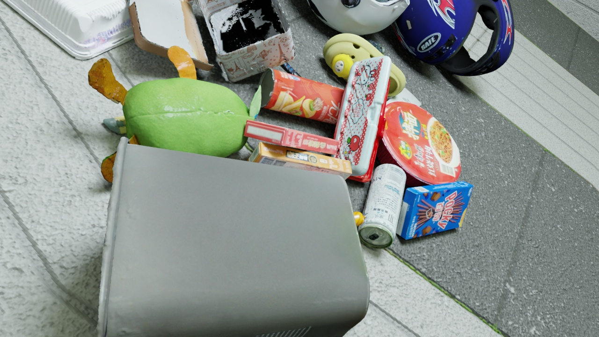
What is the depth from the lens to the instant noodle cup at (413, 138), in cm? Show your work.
Opposite edges: (377, 151), (459, 151)
Actual size parallel to the image plane ≈ 15.9 cm
Apparent size = 459 - 377 = 82 px
Focal length ≈ 430 px
Depth = focal length * actual size / apparent size = 430 * 15.9 / 82 = 83.4 cm
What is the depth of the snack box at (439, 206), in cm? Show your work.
Opposite edges: (396, 233), (473, 186)
Actual size parallel to the image plane ≈ 15.8 cm
Apparent size = sqrt((473 - 396)^2 + (233 - 186)^2) = 90 px
Depth = focal length * actual size / apparent size = 430 * 15.8 / 90 = 75.5 cm
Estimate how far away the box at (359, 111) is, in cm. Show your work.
Opposite edges: (375, 57), (349, 178)
Actual size parallel to the image plane ≈ 20.7 cm
Apparent size = sqrt((375 - 349)^2 + (178 - 57)^2) = 124 px
Depth = focal length * actual size / apparent size = 430 * 20.7 / 124 = 71.8 cm
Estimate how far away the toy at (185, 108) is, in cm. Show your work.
Opposite edges: (88, 81), (260, 107)
Actual size parallel to the image plane ≈ 23.9 cm
Apparent size = sqrt((260 - 88)^2 + (107 - 81)^2) = 174 px
Depth = focal length * actual size / apparent size = 430 * 23.9 / 174 = 59.1 cm
